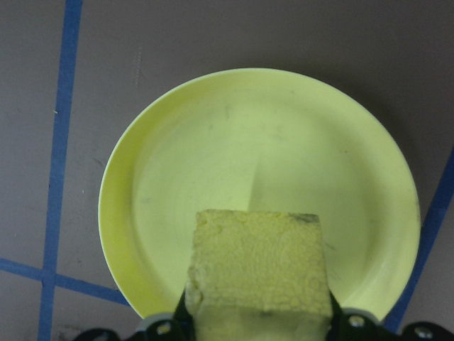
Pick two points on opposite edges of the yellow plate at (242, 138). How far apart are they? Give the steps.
Actual size ~ 17.7 cm
Edges: (101, 191), (416, 195)
Apparent size = sqrt((416 - 101)**2 + (195 - 191)**2) = 315 px
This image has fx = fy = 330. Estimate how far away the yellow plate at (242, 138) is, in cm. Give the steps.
Depth = focal length * actual size / apparent size = 330 * 17.7 / 315 = 18.5 cm
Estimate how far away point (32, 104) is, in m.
0.21
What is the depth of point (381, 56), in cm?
17.8
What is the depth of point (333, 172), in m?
0.19
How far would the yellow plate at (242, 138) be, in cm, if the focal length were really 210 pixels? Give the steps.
Depth = focal length * actual size / apparent size = 210 * 17.7 / 315 = 11.8 cm
